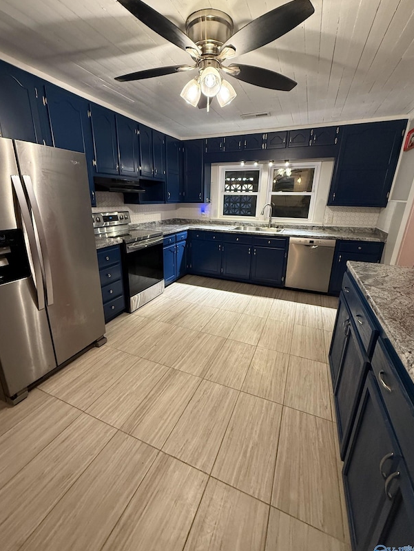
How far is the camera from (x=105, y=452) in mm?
1379

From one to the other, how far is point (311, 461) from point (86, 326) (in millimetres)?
1965

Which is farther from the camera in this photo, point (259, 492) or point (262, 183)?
point (262, 183)

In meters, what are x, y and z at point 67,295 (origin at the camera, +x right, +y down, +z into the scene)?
(-1.16, 0.16, 1.89)

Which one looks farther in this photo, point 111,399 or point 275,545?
point 111,399

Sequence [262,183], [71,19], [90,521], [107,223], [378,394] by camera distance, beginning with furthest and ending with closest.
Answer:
1. [262,183]
2. [107,223]
3. [71,19]
4. [90,521]
5. [378,394]

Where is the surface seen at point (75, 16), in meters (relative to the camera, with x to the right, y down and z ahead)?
(-0.82, -1.62, 1.38)

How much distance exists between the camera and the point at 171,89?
2.25 m

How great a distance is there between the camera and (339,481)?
4.21 ft

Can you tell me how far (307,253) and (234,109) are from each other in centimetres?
219

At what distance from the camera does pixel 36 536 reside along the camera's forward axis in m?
1.04

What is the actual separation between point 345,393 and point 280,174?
3.60 m

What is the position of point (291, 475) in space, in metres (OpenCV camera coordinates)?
(0.46, 1.09, 1.30)

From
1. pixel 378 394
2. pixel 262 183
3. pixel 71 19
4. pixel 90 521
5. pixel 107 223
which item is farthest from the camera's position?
pixel 262 183

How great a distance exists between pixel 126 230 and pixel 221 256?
163 cm

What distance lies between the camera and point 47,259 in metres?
1.66

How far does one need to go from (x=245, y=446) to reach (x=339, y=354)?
0.95 m

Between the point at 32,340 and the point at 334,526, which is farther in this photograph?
the point at 32,340

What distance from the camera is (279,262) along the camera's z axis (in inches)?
145

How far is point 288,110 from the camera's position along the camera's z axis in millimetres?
2804

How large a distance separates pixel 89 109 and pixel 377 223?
4144mm

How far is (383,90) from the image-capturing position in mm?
2253

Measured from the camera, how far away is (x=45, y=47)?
1.66m
